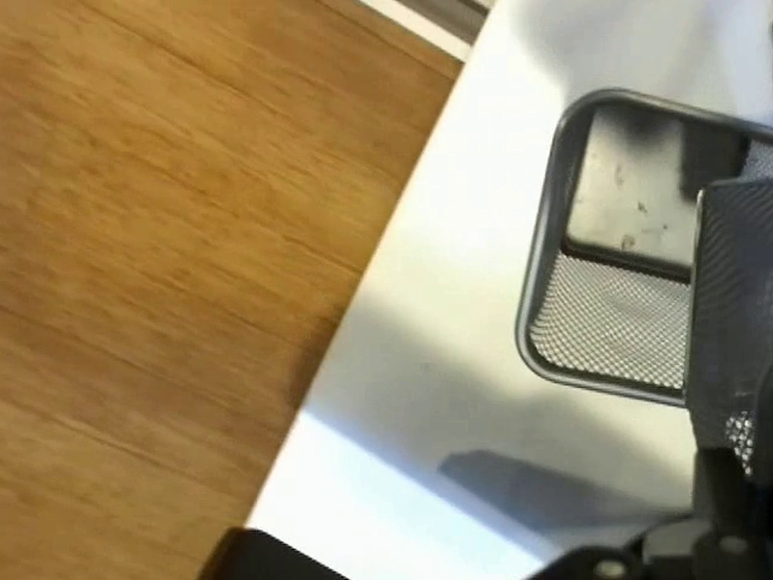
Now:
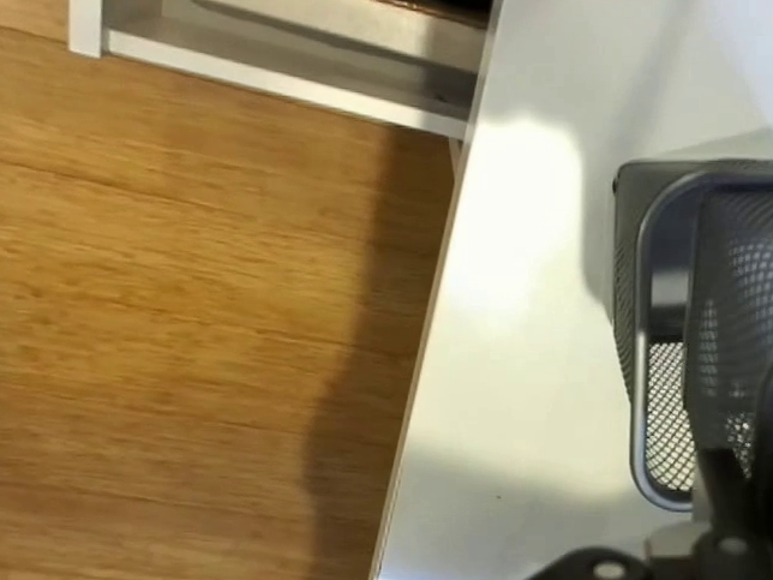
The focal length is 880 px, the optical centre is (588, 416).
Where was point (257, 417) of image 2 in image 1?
[261, 317]
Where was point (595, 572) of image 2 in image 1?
on the gripper
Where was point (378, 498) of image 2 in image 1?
hidden
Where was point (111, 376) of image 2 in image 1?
[138, 240]
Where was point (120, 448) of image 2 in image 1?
[127, 310]
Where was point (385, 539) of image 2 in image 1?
[316, 377]
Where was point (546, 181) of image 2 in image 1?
[533, 91]
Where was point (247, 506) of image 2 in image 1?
[228, 399]
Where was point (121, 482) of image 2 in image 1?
[118, 342]
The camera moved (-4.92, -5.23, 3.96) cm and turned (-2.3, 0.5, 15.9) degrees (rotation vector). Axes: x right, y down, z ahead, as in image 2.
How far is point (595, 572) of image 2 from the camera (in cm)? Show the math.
Same point in image 1: it moves with the camera, so can't triangulate
Estimated depth: about 12.0 cm
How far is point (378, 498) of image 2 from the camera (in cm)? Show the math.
Same point in image 1: hidden, so can't triangulate
Estimated depth: about 121.4 cm
